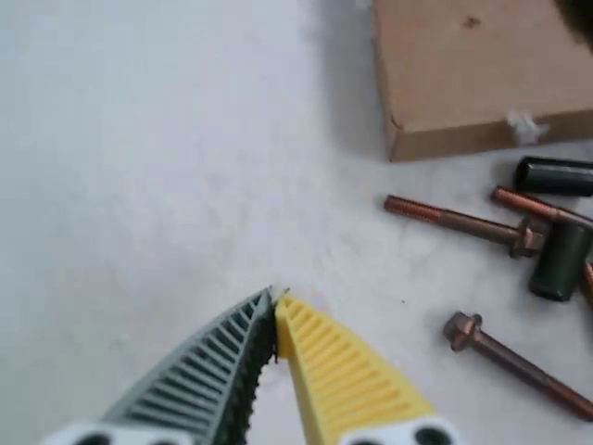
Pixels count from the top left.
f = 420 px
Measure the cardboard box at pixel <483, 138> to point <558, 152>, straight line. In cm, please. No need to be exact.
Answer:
5 cm
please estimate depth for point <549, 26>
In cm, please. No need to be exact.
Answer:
23 cm
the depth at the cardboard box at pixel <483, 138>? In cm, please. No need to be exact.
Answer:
19 cm
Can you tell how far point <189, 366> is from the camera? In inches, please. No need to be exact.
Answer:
4 in
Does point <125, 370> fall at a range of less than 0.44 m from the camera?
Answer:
yes
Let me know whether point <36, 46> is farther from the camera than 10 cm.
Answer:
yes
